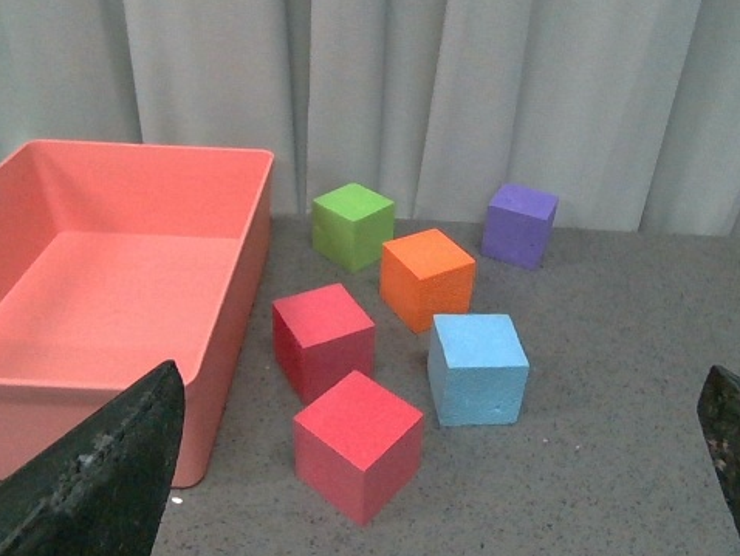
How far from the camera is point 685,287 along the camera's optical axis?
25.11 inches

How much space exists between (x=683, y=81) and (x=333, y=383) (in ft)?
1.626

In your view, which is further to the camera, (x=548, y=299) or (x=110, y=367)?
(x=548, y=299)

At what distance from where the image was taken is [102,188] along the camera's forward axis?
0.633 meters

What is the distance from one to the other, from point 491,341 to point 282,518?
0.188m

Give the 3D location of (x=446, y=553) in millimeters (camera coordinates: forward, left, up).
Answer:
(375, -47, -168)

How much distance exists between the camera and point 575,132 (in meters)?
0.665

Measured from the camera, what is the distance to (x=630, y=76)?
620 millimetres

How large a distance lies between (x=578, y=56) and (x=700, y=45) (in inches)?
5.15

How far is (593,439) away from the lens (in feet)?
1.503

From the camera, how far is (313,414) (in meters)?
0.389

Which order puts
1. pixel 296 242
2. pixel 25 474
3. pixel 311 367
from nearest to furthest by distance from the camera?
pixel 25 474 < pixel 311 367 < pixel 296 242

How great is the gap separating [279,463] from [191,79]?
417 mm

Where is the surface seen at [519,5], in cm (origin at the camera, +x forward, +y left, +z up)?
(58.1, -14.2, 26.0)

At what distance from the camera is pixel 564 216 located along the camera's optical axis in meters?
0.726

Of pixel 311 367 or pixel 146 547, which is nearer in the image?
pixel 146 547

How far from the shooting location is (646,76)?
621 mm

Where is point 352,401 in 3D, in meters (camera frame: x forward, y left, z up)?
(0.400, 0.011, -0.080)

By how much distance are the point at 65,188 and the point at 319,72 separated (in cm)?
28.6

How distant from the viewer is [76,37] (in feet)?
2.043

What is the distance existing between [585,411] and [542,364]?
5.7cm

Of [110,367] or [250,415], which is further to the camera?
[110,367]

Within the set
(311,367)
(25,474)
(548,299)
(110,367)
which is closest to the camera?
(25,474)
